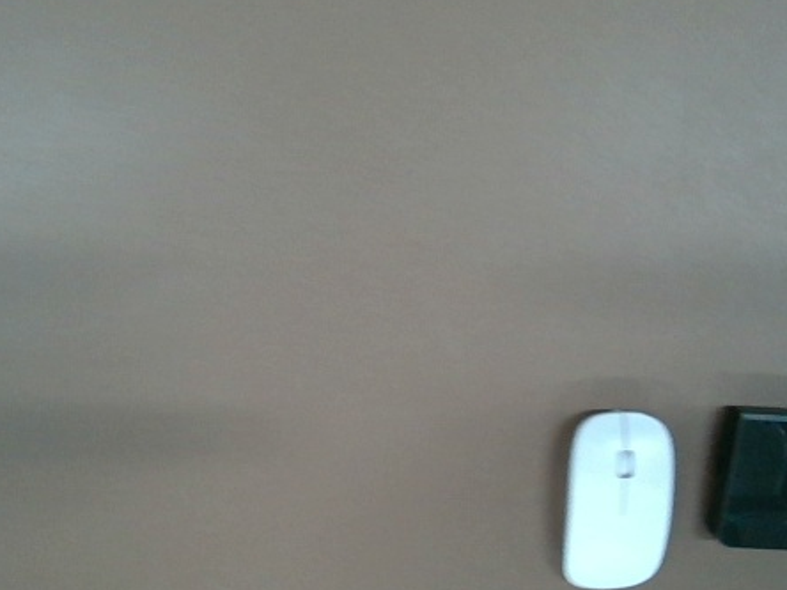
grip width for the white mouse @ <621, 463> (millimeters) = 58
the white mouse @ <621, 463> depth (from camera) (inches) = 15
